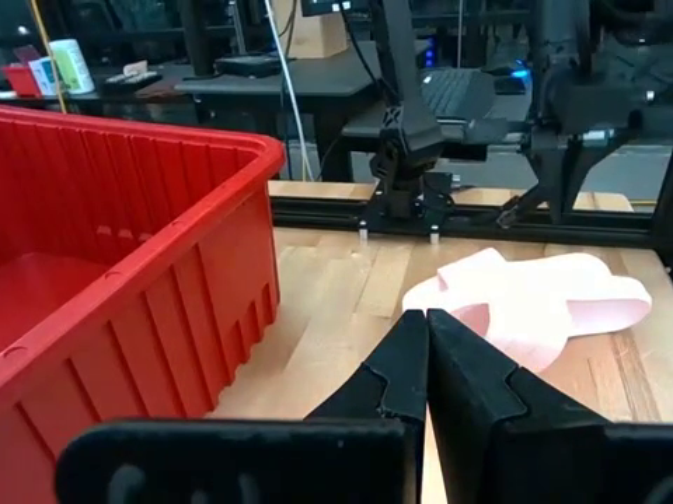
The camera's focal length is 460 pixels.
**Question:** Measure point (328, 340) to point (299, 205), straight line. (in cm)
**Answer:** I get 33.6 cm.

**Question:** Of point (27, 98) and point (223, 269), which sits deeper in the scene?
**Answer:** Point (27, 98) is the farther one.

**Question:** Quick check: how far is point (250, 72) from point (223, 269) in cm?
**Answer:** Around 83.5 cm.

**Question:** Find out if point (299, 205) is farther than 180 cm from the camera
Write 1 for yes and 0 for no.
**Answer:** 0

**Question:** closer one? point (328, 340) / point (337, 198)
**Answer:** Closer: point (328, 340)

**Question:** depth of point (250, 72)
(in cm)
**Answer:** Point (250, 72) sits about 111.0 cm away.

